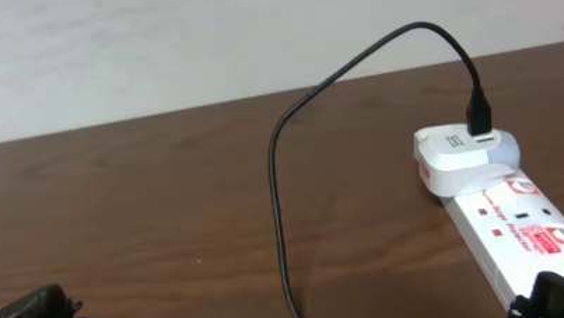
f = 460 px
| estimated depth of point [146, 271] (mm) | 359 |
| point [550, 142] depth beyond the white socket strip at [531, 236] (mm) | 127 |
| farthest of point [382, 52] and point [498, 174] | point [382, 52] |
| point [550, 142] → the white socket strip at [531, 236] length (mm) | 168 |
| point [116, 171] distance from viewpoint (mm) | 504 |
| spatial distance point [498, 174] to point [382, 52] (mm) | 312 |
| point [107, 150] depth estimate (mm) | 553 |
